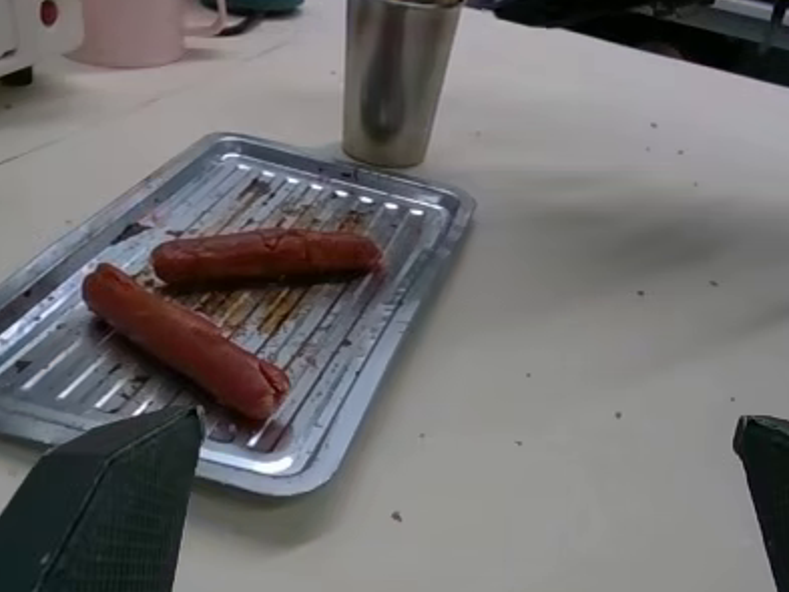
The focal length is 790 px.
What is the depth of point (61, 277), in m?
0.292
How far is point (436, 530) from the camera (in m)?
0.227
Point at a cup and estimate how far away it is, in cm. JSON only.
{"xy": [398, 27], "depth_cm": 38.8}
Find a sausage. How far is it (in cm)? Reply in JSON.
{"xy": [165, 328], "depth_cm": 25.2}
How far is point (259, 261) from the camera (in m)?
0.302
